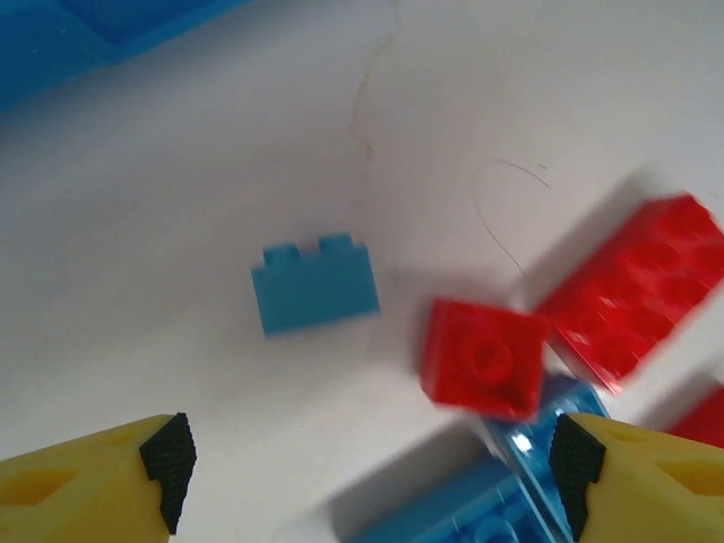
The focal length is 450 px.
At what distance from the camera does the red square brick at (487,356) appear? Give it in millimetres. 134
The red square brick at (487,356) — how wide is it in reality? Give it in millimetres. 38
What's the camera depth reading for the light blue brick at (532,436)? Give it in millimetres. 138
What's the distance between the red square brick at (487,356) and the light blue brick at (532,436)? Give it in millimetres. 30
